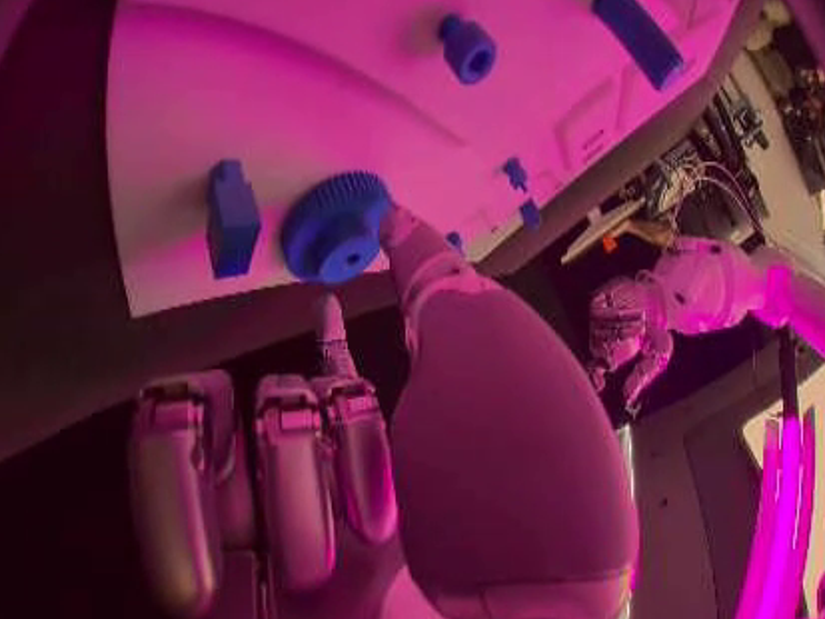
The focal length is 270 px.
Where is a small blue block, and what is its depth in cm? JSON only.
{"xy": [234, 216], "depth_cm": 6.3}
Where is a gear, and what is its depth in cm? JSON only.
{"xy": [340, 228], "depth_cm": 11.1}
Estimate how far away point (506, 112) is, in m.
0.11
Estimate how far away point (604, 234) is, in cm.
123.5
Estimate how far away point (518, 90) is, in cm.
10.0
